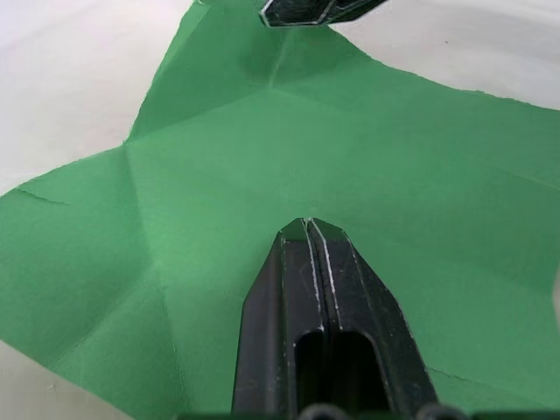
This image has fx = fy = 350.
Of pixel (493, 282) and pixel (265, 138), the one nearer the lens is pixel (493, 282).
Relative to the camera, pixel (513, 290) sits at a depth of 0.10 meters.
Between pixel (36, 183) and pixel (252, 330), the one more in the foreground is pixel (252, 330).
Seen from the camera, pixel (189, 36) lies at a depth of 0.13 meters.
